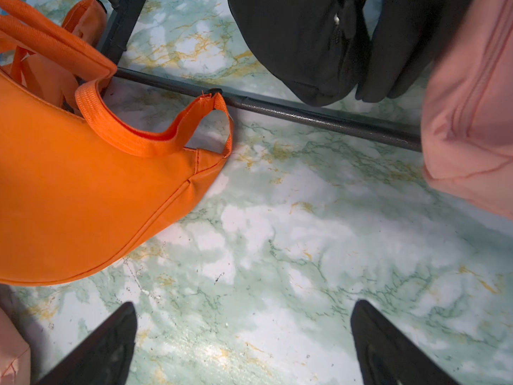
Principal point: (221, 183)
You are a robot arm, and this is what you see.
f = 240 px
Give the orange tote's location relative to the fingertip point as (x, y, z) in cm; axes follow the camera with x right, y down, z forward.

(-17.2, -4.0, 9.5)

